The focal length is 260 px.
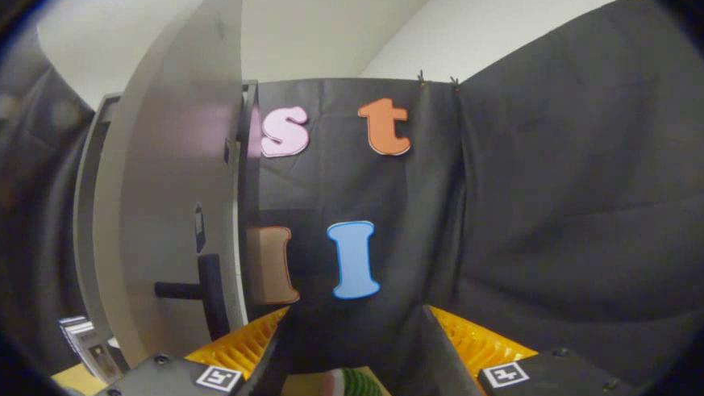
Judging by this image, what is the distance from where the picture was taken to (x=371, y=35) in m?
1.81

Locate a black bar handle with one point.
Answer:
[208,292]

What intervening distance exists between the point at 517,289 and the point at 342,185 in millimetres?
722

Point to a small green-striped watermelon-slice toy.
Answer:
[351, 394]

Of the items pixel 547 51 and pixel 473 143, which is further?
pixel 473 143

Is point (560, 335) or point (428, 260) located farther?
point (428, 260)

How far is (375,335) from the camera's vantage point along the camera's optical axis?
85.4 centimetres

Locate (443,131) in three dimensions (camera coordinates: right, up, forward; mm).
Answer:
(371, 316, 1001)

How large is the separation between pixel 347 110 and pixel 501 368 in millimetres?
1089

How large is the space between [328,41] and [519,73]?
5.689 ft

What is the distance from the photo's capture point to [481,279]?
2.549 ft

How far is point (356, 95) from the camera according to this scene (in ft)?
3.46

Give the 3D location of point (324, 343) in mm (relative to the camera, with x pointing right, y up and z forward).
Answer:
(-111, -626, 855)

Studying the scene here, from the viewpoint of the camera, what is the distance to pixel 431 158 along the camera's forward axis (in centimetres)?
97.5

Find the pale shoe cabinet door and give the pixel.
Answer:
[172,171]

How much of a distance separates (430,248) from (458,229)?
0.14 m

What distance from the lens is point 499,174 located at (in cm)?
78.2

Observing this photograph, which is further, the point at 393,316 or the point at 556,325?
the point at 393,316

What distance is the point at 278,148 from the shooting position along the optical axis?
993 mm

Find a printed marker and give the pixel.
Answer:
(87,344)

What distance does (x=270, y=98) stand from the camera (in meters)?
1.04
